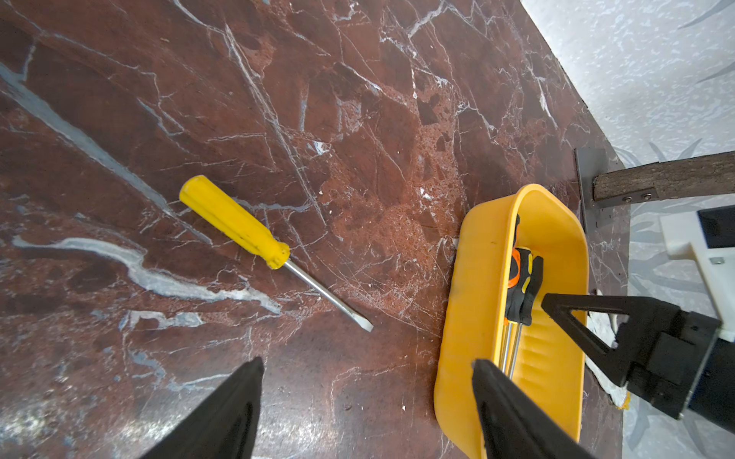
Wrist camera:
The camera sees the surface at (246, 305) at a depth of 6.5 in.
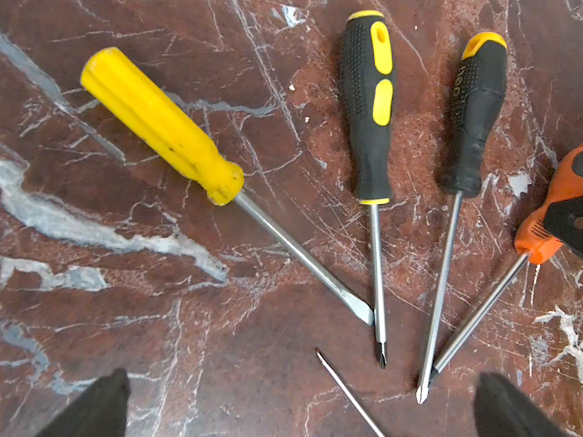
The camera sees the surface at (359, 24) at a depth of 7.0 in.
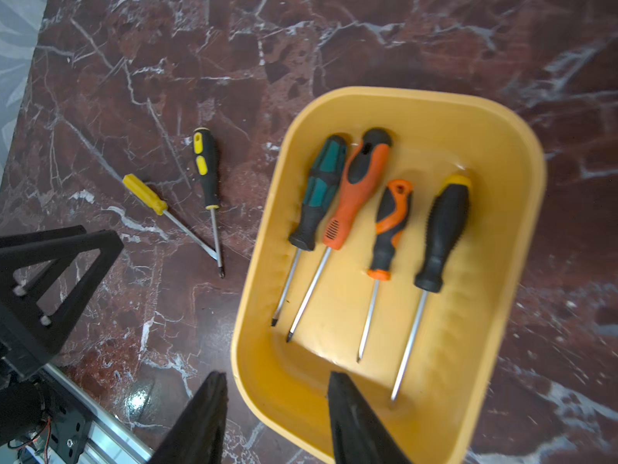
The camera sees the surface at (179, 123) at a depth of 12.1 in.
